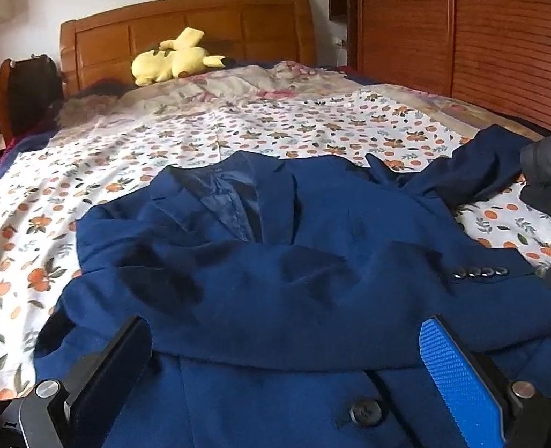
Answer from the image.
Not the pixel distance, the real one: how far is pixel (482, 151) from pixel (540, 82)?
approx. 447 mm
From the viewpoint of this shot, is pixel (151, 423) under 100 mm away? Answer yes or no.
no
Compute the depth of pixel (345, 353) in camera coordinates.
approx. 205 mm
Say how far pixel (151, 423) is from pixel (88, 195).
approx. 454 mm
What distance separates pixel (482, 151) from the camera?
approx. 536 mm
